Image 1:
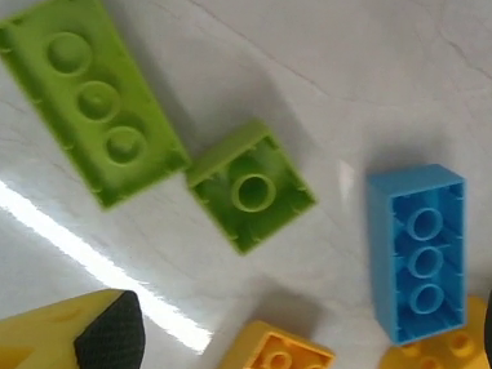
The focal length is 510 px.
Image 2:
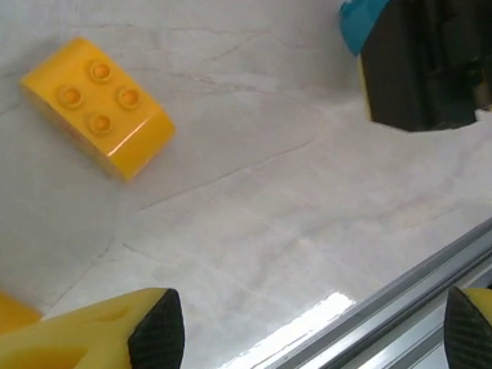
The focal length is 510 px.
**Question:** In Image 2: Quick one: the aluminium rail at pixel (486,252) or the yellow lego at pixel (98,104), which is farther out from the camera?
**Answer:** Seen from the camera, of the yellow lego at pixel (98,104) and the aluminium rail at pixel (486,252) the further one is the aluminium rail.

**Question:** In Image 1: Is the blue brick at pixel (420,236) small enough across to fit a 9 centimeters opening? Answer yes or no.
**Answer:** Yes

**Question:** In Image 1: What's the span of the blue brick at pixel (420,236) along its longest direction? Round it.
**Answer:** In real life, the blue brick at pixel (420,236) is about 7 centimeters long.

